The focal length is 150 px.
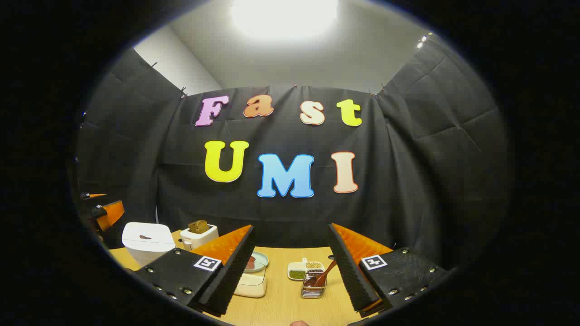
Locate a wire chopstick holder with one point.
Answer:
(314, 291)

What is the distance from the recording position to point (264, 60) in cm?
200.3

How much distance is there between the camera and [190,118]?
3.508ft

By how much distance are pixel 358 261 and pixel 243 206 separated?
96.7cm

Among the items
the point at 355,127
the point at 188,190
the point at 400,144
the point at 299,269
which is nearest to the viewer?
the point at 299,269

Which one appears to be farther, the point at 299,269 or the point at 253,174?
the point at 253,174

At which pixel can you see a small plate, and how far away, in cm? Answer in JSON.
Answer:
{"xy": [259, 260], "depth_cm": 57.0}

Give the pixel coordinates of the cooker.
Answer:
[147,240]

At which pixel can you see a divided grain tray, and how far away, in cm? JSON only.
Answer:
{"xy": [306, 269], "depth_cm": 49.3}

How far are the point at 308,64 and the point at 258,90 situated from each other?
5.675 ft

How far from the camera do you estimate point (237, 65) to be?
2085mm

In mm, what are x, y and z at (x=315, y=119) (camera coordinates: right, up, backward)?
(194, 412, -1084)

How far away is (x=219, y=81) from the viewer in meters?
2.562

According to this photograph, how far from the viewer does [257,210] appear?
3.039 ft

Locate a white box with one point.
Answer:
[251,285]

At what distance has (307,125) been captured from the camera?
1072 mm

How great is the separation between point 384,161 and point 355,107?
1.974ft

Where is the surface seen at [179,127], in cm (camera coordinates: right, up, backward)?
(-106.3, 41.0, -103.8)

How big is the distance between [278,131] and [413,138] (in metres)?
0.964

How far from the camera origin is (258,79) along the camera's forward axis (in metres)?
2.566

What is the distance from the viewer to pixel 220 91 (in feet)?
3.800
